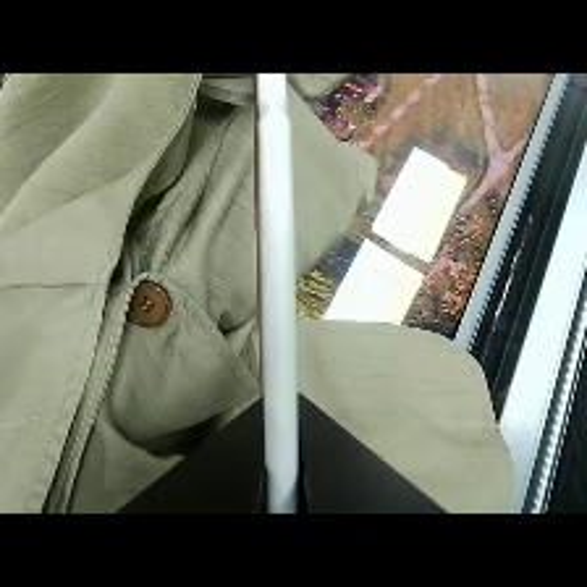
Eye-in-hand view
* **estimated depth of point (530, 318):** 36 centimetres
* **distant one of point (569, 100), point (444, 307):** Point (569, 100)
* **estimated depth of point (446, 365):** 35 centimetres
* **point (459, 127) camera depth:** 40 centimetres
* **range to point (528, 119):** 41 centimetres
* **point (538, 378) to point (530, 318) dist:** 4 centimetres
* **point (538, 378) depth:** 35 centimetres
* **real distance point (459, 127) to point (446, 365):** 15 centimetres
